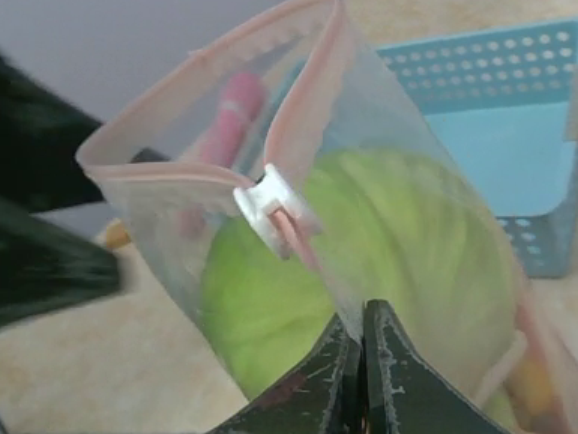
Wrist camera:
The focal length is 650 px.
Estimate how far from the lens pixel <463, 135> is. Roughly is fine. Roughly 59cm
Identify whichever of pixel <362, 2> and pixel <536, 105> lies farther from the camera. Pixel <362, 2>
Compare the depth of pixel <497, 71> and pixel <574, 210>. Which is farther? Pixel <497, 71>
